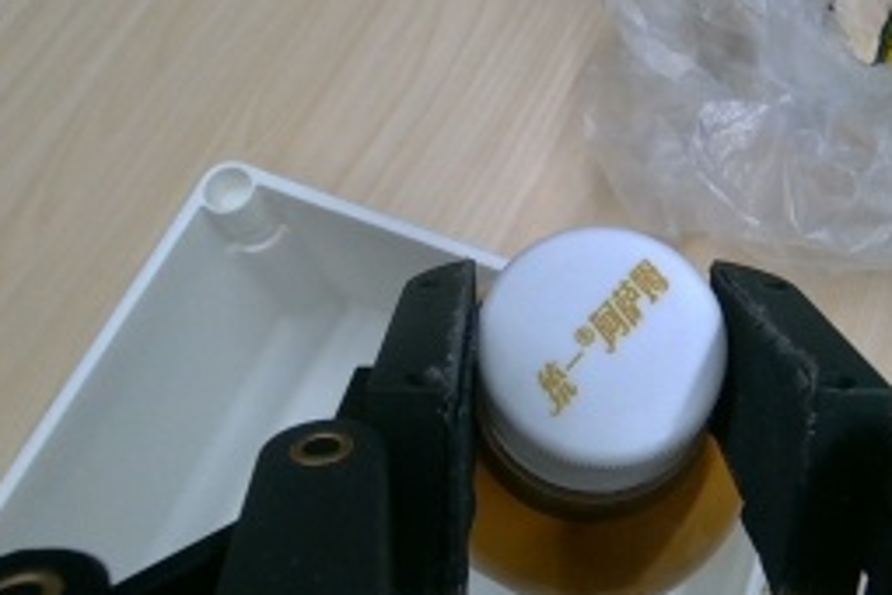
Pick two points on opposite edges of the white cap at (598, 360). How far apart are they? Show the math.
Actual size ≈ 2.9 cm
Edges: (480, 360), (722, 360)
Size in the image = 722 - 480 = 242 px
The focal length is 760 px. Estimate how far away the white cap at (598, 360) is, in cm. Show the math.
Depth = focal length · actual size / size in the image = 760 · 2.9 / 242 = 9.1 cm
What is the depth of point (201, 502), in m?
0.282
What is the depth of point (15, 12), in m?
0.391
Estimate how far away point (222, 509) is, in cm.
28.2
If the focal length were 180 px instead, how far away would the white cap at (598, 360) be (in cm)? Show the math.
Depth = focal length · actual size / size in the image = 180 · 2.9 / 242 = 2.2 cm
